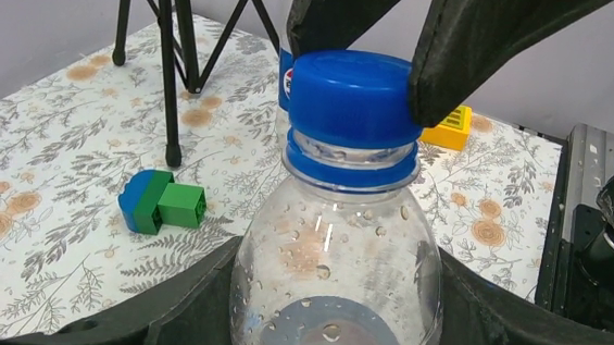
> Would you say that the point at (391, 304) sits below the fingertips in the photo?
yes
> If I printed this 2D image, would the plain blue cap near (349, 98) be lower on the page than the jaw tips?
no
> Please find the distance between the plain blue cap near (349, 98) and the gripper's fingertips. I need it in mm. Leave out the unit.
79
